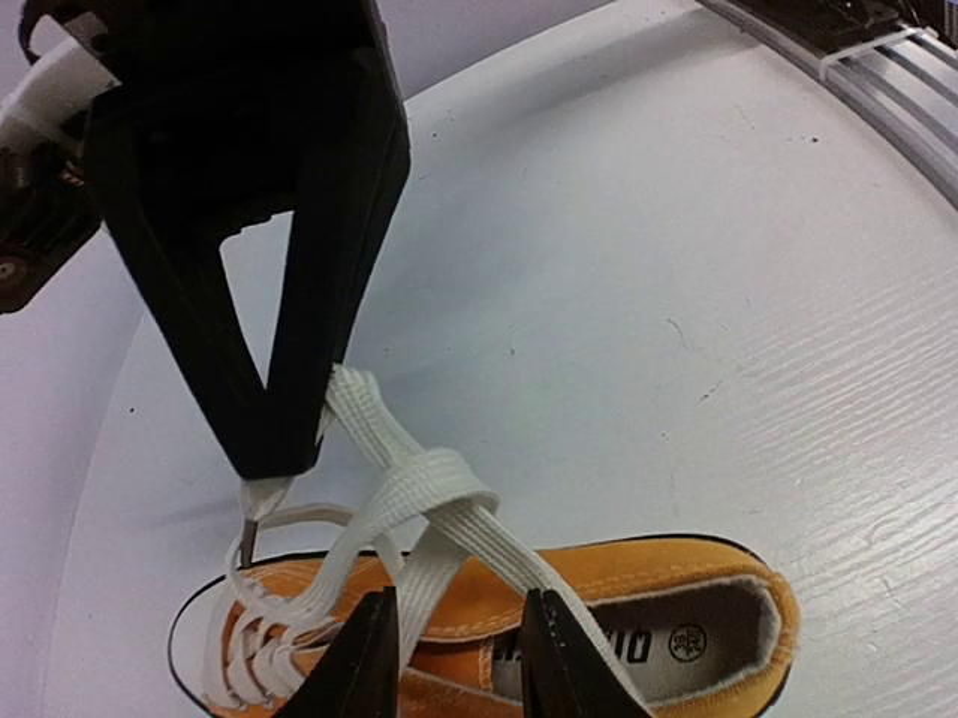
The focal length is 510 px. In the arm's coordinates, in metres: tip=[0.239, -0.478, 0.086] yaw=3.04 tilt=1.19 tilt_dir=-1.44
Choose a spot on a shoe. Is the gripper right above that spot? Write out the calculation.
Shoe: at (690, 620)
Where the gripper would land: (525, 624)
Offset right in the picture ≈ 0.037 m
Offset up in the picture ≈ -0.002 m
Picture right, in the arm's axes = (cos(yaw), sin(yaw)) = (cos(3.04), sin(3.04)) = (-0.995, 0.101)
Picture up, in the arm's axes = (-sin(yaw), cos(yaw)) = (-0.101, -0.995)
Move = offset right × picture right + offset up × picture up = 0.037 × (-0.995, 0.101) + (-0.002) × (-0.101, -0.995) = (-0.037, 0.006) m
Goal = tip + move = (0.239, -0.478) + (-0.037, 0.006) = (0.202, -0.472) m
Distance to move = √((-0.037)² + 0.006²) = 0.037 m
Lined up (within 0.02 m)? 0.037 ≥ 0.02, so no
